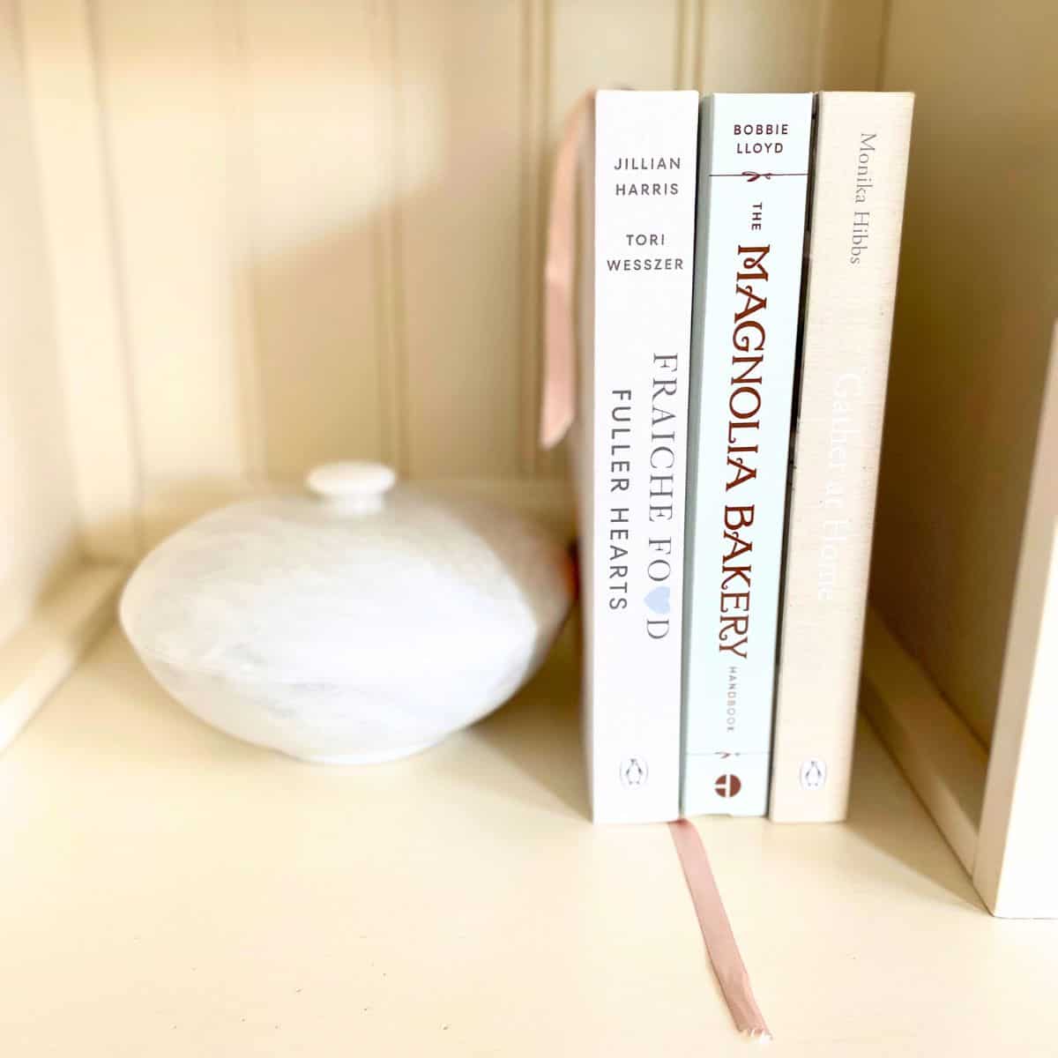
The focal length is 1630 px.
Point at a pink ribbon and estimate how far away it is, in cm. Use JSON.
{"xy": [562, 281], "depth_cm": 66.4}
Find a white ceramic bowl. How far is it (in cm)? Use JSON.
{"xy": [349, 615], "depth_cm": 59.1}
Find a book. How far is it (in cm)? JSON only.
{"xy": [838, 441], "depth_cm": 56.3}
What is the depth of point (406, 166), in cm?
72.8
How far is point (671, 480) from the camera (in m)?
0.57
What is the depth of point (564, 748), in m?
0.65
